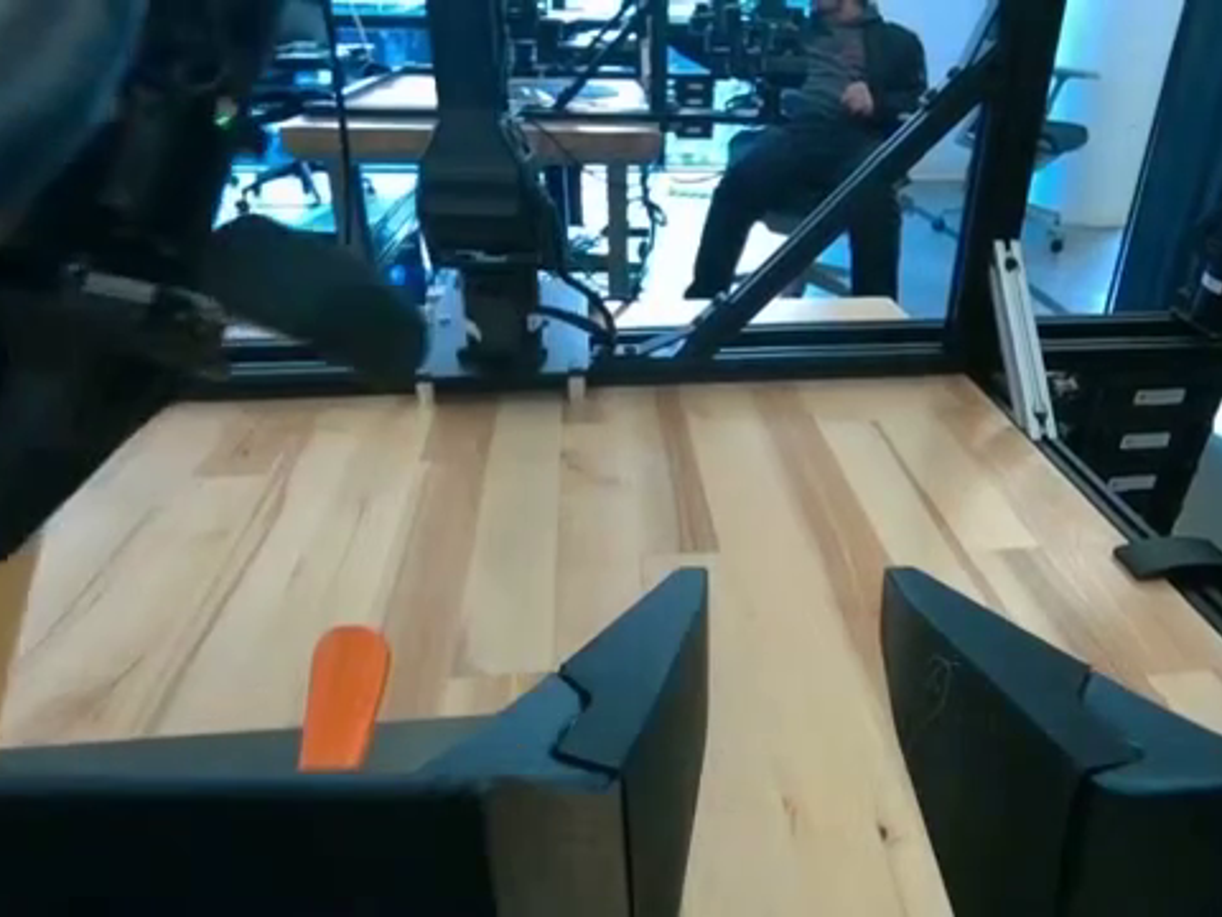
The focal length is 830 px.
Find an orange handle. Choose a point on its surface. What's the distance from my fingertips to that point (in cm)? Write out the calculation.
Where the fingertips would meet: pixel (802, 610), depth ≈ 11.0 cm
Orange handle: pixel (350, 653), depth ≈ 20.9 cm
Ahead = object depth − fingertip depth = 20.9 − 11.0 = 9.9 cm
Right of the fingertips ≈ -10.6 cm
Down from the fingertips ≈ 2.9 cm
Distance = √(ahead² + right² + down²) = √(9.9² + (-10.6)² + 2.9²) = 14.8 cm
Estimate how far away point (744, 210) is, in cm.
204.7
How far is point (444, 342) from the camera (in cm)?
60.2
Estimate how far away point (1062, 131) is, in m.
3.510
